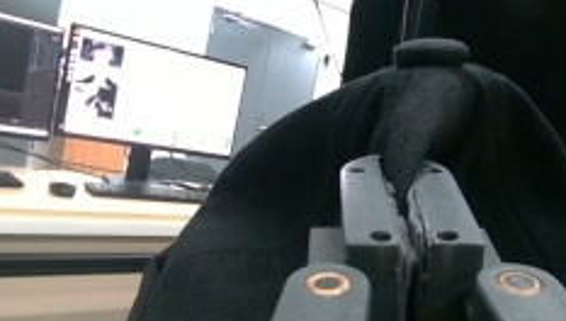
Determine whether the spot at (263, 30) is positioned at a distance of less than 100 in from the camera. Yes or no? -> No.
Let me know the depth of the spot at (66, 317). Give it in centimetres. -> 143.5
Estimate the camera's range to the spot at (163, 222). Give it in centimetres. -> 147.5
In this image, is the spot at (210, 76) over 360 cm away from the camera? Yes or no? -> No.
